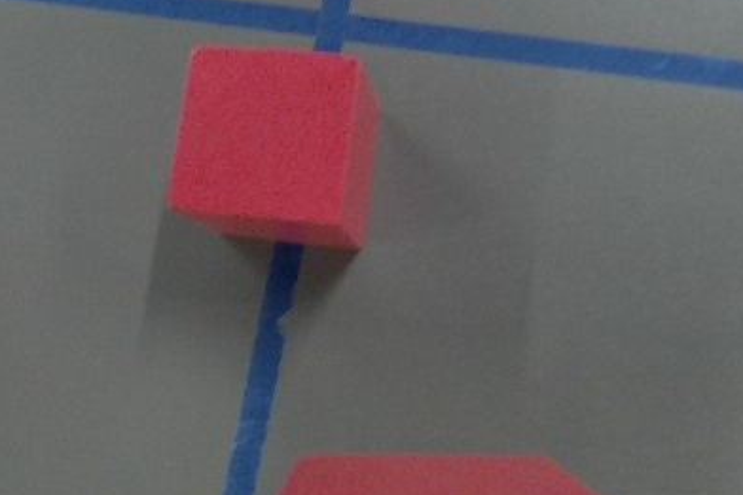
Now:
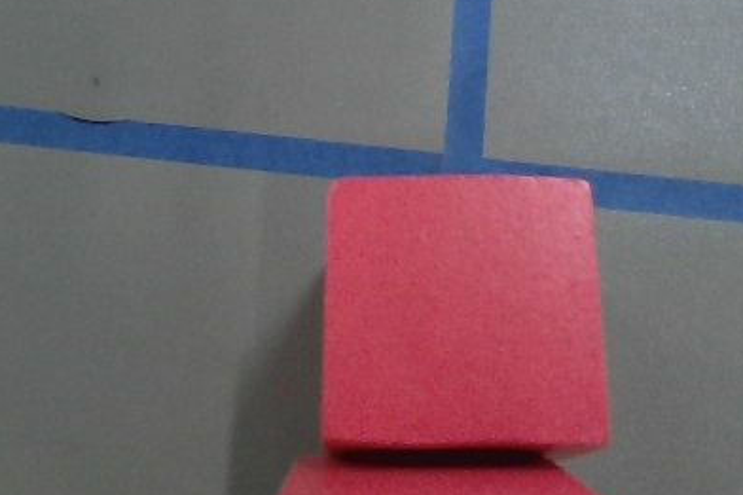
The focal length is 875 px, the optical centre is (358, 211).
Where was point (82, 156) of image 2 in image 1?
[72, 10]
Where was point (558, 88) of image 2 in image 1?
out of view
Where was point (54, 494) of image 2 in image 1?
[50, 234]
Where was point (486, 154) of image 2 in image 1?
[351, 11]
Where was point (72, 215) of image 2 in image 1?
[65, 52]
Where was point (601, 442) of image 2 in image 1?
[343, 199]
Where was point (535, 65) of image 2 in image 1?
out of view
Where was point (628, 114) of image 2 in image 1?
out of view
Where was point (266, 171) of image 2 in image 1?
[195, 22]
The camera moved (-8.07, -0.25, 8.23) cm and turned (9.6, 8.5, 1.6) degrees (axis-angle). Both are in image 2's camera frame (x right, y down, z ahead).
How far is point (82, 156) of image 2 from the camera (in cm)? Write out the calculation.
Match in image 1: (72, 10)
Lens distortion: small
Without the rotation = (72, 10) rotated by (-9.6, -8.5, -1.6) degrees = (-75, 163)
Parallax in x = -75 - 82 = -157 px
Pixels from centre = -75 - 358 = -433 px
Depth = (focal length · move right - pixels from centre · move ahead) / parallax = (875 · (-8.07) - (-433) · 8.23) / (-157) = (-7061.25 - (-3563.59)) / (-157) = -3497.66 / (-157) = 22.3 cm
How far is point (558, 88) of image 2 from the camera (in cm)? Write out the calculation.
Match in image 1: out of view, so can't triangulate
Estimated depth ≈ 22.7 cm
